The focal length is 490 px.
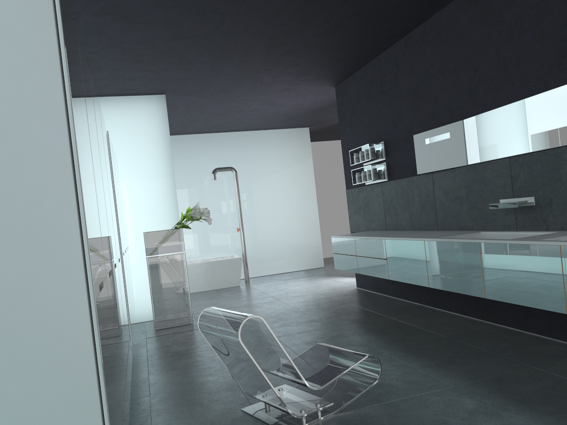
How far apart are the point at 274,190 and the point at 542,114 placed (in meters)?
8.61

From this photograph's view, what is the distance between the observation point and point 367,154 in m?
7.83

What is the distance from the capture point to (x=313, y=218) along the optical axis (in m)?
13.1

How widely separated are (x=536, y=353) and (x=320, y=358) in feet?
6.75

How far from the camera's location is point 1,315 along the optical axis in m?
1.81

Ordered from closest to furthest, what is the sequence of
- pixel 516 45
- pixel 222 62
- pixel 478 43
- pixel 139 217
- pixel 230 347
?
pixel 230 347, pixel 516 45, pixel 478 43, pixel 222 62, pixel 139 217

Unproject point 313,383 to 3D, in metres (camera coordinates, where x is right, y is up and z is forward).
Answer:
(0.22, -1.21, 3.69)

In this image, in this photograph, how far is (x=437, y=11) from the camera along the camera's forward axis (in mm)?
6015

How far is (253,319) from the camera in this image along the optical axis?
346 cm

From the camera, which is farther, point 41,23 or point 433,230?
point 433,230

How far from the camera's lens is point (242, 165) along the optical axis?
12.6 m

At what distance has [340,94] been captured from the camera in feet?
29.6

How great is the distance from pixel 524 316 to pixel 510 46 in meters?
2.81

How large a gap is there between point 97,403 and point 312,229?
11.3 meters

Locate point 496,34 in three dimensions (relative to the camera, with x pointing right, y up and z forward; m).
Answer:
(2.23, 1.98, 5.14)

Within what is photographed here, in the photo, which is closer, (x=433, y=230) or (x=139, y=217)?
(x=433, y=230)

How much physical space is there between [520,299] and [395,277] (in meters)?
2.15

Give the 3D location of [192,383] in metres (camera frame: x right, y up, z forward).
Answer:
(-0.88, -1.55, 4.75)

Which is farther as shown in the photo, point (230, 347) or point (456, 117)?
point (456, 117)

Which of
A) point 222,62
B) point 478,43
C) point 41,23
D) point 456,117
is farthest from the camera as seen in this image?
point 222,62

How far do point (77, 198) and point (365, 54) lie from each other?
6306mm

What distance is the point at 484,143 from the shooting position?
5.44 metres

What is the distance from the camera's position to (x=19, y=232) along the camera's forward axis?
6.01ft
